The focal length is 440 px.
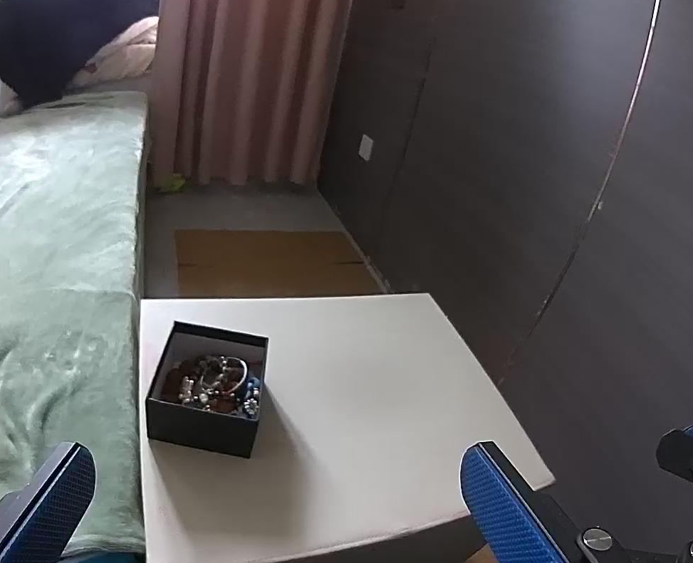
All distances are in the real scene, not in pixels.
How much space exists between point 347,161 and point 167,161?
743 millimetres

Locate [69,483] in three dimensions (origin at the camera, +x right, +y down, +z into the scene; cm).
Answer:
(-6.6, 4.9, 8.3)

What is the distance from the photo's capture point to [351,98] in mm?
1716

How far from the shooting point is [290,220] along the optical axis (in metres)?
1.787

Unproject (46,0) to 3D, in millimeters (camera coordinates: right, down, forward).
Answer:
(-1025, -1081, 1080)

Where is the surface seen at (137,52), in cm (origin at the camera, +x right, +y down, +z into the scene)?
(-80.8, -96.6, 147.3)

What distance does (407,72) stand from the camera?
1343mm

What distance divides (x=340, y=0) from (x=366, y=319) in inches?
62.36

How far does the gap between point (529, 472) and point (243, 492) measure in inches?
12.62

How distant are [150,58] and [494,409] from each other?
1.749 metres

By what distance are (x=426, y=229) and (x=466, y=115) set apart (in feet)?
1.196

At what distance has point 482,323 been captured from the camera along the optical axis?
106.9 centimetres

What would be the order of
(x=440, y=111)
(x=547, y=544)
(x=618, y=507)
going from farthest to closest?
(x=440, y=111) > (x=618, y=507) > (x=547, y=544)

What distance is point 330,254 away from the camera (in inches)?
64.14

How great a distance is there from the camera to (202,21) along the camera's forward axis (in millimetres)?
1418

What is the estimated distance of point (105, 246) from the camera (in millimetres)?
614

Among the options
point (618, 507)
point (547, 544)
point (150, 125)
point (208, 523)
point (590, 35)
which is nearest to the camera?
point (547, 544)

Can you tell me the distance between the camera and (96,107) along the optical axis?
49.55 inches

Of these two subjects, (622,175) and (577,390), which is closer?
(622,175)

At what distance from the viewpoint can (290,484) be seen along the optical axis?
0.372 meters

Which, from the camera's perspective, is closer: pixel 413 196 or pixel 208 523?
pixel 208 523

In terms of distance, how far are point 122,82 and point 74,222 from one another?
1.196 metres
